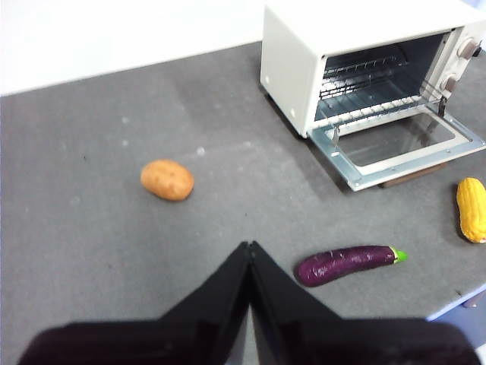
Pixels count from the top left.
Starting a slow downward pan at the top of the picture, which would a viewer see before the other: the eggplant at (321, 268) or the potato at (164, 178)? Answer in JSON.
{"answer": "the potato"}
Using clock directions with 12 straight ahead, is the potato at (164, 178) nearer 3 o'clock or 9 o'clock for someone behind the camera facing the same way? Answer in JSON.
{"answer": "9 o'clock"}
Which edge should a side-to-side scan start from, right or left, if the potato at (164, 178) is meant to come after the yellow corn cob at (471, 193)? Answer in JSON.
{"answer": "right"}
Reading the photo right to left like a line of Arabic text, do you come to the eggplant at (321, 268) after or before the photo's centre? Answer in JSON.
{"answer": "before"}
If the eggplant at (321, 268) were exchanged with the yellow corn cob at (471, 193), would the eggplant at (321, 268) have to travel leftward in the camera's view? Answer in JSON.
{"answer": "no"}
